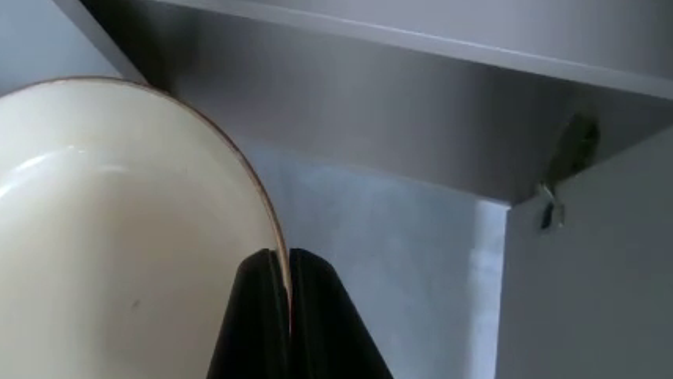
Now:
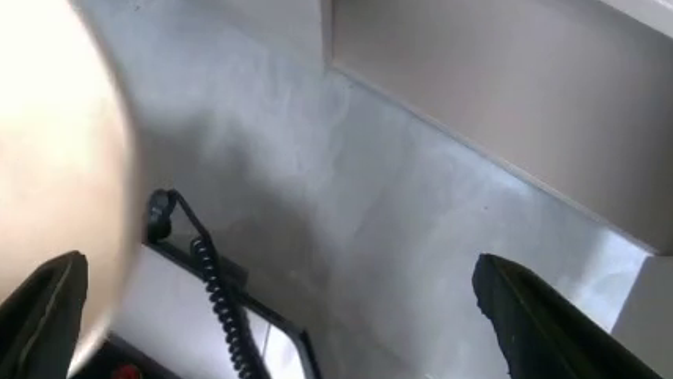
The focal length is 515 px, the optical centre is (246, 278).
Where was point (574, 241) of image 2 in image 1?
[456, 217]
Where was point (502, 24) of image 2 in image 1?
[318, 60]
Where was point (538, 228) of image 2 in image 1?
[422, 216]
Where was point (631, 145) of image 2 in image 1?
[457, 124]
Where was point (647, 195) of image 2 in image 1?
[485, 161]
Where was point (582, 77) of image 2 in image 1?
[397, 82]
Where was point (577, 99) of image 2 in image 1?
[400, 101]
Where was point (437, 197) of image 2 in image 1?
[327, 216]
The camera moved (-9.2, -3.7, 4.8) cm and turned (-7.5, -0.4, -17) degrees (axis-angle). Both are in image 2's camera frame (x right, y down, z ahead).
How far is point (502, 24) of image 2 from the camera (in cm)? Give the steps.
Match in image 1: (318, 60)
Lens distortion: small
Without the rotation = (318, 60) rotated by (7.5, 0.4, 17) degrees = (401, 10)
Disparity in x = 401 - 502 = -101 px
Pixels from centre = 401 - 246 = 155 px
Depth = (focal length * move right - pixels from centre * move ahead) / disparity = (515 * (-9.2) - 155 * 4.8) / (-101) = (-4738 - 744) / (-101) = -5482 / (-101) = 54.3 cm
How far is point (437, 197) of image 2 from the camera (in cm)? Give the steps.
Match in image 1: (327, 216)
Lens distortion: small
Without the rotation = (327, 216) rotated by (7.5, 0.4, 17) degrees = (357, 175)
Disparity in x = 357 - 437 = -80 px
Pixels from centre = 357 - 246 = 111 px
Depth = (focal length * move right - pixels from centre * move ahead) / disparity = (515 * (-9.2) - 111 * 4.8) / (-80) = (-4738 - 532.8) / (-80) = -5270.8 / (-80) = 65.9 cm
